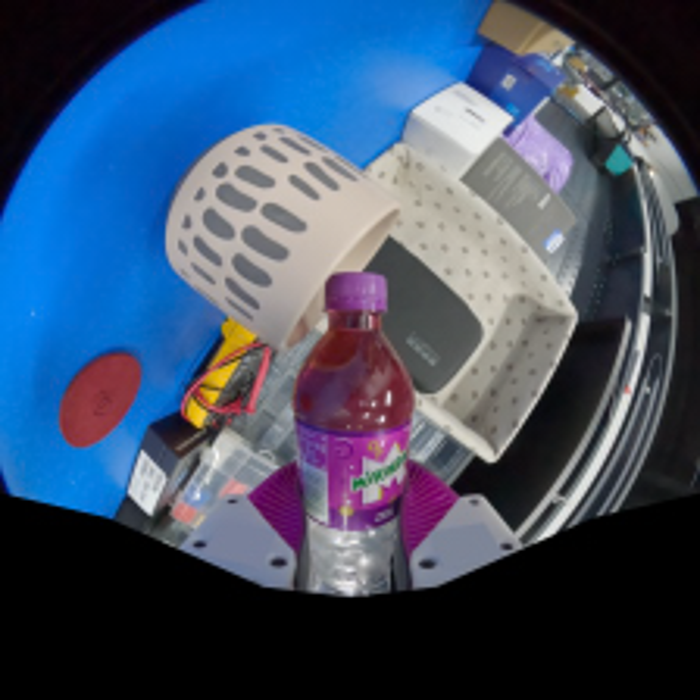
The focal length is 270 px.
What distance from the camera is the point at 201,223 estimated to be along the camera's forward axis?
3.32 inches

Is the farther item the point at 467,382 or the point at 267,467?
the point at 467,382

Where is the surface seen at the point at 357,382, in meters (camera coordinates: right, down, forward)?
(0.002, 0.012, 0.099)

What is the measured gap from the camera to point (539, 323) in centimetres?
35.0

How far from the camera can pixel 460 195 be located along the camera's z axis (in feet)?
0.92

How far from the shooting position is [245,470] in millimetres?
303

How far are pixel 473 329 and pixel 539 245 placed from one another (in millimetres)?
226

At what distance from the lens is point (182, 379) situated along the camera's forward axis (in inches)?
9.79

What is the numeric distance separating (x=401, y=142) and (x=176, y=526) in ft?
2.40

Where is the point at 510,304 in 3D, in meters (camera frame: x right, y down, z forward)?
(0.241, -0.067, 0.358)

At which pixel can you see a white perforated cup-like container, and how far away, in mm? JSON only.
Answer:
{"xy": [276, 214], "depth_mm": 82}

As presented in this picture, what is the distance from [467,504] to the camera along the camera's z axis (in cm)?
9.2

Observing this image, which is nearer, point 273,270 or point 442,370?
point 273,270

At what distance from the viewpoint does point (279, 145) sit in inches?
3.33

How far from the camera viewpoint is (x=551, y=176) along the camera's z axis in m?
0.31

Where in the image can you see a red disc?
(107, 398)

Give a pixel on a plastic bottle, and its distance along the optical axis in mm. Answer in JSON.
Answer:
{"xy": [348, 407], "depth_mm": 97}

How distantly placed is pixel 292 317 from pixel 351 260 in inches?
3.49

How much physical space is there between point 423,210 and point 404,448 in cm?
34.8

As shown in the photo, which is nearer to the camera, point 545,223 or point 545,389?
point 545,223
